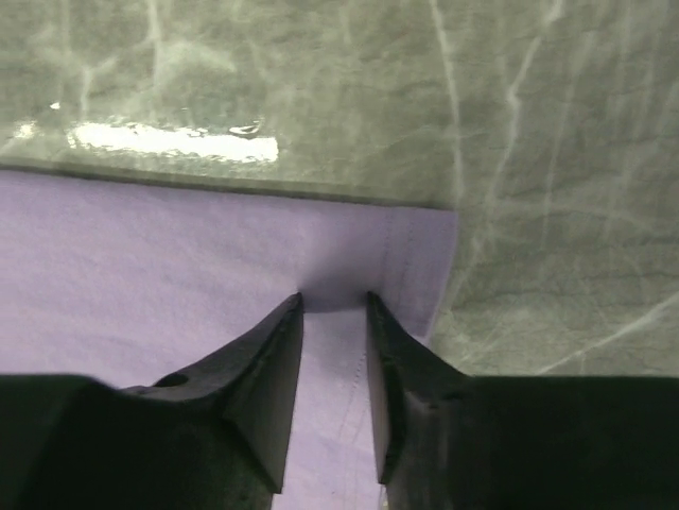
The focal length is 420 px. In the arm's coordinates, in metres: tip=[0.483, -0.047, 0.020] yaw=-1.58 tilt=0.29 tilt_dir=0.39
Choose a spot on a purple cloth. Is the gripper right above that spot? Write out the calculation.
Purple cloth: at (128, 281)
Spot straight below the gripper: (334, 297)
Error right in the picture ≈ -0.080 m
Error up in the picture ≈ 0.000 m
Picture right, in the arm's axes = (cos(yaw), sin(yaw)) = (cos(-1.58), sin(-1.58)) = (-0.009, -1.000)
Picture up, in the arm's axes = (-sin(yaw), cos(yaw)) = (1.000, -0.009)
Move = error right × picture right + error up × picture up = -0.080 × (-0.009, -1.000) + 0.000 × (1.000, -0.009) = (0.001, 0.080) m
Target = tip + move = (0.483, -0.047) + (0.001, 0.080) = (0.484, 0.033) m
Distance to move = √(0.001² + 0.080²) = 0.080 m
Lined up (within 0.02 m)? 0.080 ≥ 0.02, so no
